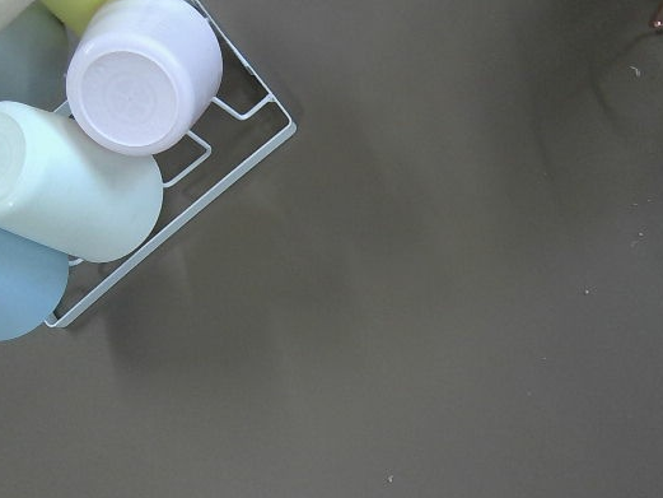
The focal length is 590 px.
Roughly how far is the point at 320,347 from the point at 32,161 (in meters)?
0.209

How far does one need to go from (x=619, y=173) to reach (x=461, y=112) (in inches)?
4.23

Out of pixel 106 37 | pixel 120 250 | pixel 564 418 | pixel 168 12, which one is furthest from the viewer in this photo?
pixel 564 418

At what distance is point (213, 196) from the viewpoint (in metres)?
0.420

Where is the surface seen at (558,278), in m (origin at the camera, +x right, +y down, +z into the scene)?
(0.144, 0.019, 0.375)

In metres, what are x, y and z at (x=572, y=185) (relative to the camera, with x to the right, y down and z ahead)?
(0.154, -0.041, 0.381)

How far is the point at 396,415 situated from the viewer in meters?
0.382

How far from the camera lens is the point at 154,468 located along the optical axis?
0.406m

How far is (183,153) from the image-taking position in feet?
1.408

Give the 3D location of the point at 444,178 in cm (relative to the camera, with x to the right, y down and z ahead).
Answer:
(7.5, -4.7, 39.6)

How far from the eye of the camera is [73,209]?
290mm

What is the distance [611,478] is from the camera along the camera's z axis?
0.354 m

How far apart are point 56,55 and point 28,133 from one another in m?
0.114

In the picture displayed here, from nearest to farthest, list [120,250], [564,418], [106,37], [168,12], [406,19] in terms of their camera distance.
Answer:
[106,37] < [168,12] < [120,250] < [564,418] < [406,19]

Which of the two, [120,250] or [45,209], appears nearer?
[45,209]

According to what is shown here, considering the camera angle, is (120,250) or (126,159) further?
(120,250)

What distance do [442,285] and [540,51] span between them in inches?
6.62

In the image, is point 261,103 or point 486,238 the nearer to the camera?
point 486,238

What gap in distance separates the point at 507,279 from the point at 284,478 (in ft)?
0.644

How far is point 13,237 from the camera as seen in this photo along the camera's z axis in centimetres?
30.3

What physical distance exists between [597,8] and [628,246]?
0.520 feet

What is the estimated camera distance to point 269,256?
1.349 ft

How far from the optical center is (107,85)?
26.9 centimetres
